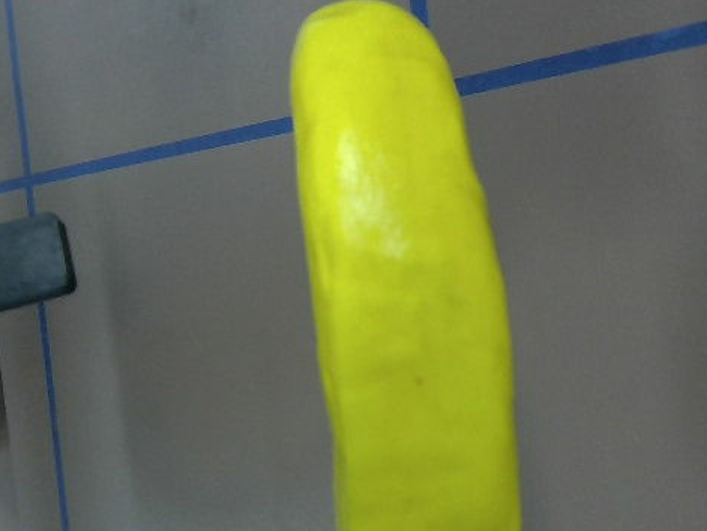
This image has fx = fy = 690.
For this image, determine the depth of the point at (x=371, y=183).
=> 116 millimeters
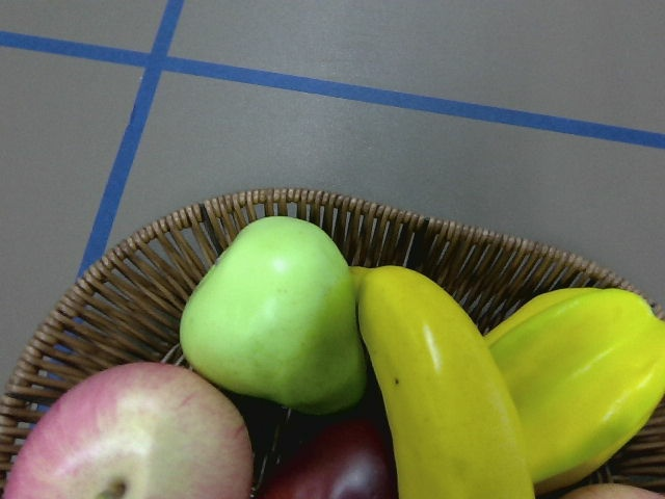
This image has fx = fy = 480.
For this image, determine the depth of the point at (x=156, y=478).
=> 153 millimeters
